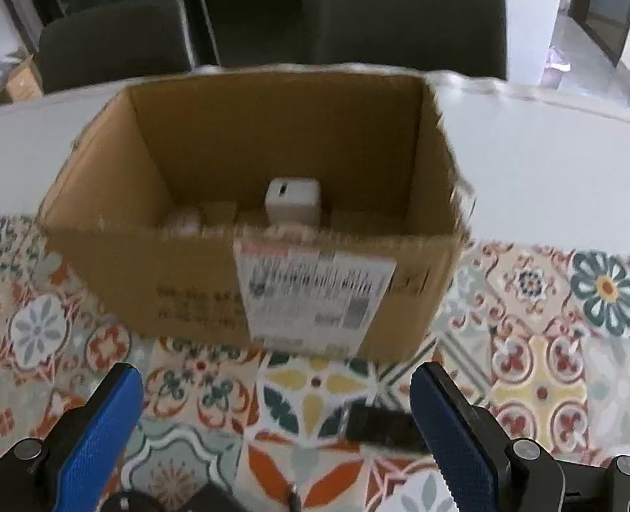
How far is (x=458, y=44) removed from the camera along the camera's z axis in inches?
23.89

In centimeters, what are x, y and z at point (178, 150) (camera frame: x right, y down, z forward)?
(-11.8, -9.3, 32.8)

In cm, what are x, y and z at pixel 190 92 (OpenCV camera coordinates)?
(-9.3, -12.6, 27.7)

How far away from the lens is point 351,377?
0.29 metres

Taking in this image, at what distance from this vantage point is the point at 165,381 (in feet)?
0.97

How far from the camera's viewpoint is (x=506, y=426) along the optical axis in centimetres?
25.9

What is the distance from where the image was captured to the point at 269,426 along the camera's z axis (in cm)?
27.3

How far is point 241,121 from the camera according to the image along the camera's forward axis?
297 millimetres

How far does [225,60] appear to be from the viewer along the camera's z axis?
198.6cm

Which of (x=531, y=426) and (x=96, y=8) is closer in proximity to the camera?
(x=531, y=426)

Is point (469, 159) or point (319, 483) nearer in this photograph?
point (319, 483)

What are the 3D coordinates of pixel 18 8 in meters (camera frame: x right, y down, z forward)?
(-1.252, -1.104, 1.118)

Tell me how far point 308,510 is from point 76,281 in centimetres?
30.8

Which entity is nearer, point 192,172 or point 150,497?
point 150,497

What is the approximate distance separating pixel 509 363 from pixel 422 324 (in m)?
0.12

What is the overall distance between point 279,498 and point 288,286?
0.16 m

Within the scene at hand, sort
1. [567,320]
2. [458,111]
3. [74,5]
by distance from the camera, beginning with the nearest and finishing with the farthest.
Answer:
[567,320], [458,111], [74,5]

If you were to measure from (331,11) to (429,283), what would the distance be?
623 millimetres

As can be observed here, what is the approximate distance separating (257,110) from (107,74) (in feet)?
1.71

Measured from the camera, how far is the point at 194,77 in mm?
267

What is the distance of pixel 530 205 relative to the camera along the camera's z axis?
0.38m

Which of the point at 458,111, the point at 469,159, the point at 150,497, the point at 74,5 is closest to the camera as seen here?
the point at 150,497

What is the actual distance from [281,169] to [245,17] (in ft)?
8.38
